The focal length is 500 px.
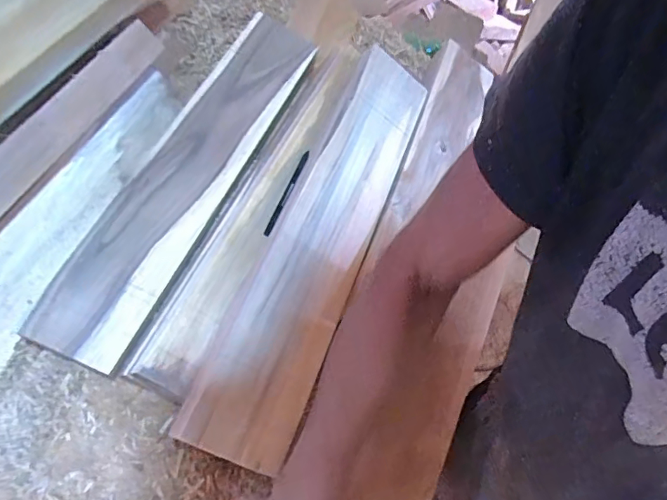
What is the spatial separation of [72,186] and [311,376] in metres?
0.41

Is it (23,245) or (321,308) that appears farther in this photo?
(23,245)

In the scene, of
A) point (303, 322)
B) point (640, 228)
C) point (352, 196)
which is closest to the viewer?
point (640, 228)

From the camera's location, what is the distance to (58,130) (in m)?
0.66

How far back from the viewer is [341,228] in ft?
2.02

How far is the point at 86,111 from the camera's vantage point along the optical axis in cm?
67.6

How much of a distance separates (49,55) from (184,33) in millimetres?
295

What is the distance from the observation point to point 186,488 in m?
0.55

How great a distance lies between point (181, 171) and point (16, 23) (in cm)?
25.2

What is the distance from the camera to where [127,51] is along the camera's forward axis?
69.4 centimetres

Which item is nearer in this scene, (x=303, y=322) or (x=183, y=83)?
(x=303, y=322)

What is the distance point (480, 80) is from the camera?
0.87 meters

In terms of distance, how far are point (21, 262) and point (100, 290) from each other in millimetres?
128

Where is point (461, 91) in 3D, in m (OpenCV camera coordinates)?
(0.213, -0.264, 0.813)

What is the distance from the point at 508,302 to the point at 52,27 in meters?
0.68

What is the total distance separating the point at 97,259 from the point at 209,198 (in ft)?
0.49

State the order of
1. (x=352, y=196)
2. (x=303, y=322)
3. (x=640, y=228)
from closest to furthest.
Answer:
(x=640, y=228)
(x=303, y=322)
(x=352, y=196)

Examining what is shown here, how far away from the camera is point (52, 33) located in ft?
2.10

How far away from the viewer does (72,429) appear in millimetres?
578

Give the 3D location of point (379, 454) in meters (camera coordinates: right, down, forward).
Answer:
(0.056, 0.247, 0.595)

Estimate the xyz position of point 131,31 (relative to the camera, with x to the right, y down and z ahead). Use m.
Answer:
(-0.270, -0.294, 0.688)

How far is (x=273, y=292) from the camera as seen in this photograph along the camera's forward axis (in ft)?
1.84

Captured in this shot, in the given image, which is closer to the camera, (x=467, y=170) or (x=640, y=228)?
(x=640, y=228)
